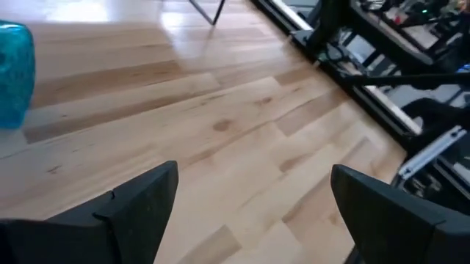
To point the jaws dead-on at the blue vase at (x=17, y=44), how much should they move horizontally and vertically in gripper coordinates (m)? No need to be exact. To line the gripper up with the blue vase at (x=17, y=44) in its own frame, it should move 0.20 m left and 0.06 m up.
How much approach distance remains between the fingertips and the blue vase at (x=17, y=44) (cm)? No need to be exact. 12 cm along the approach axis.
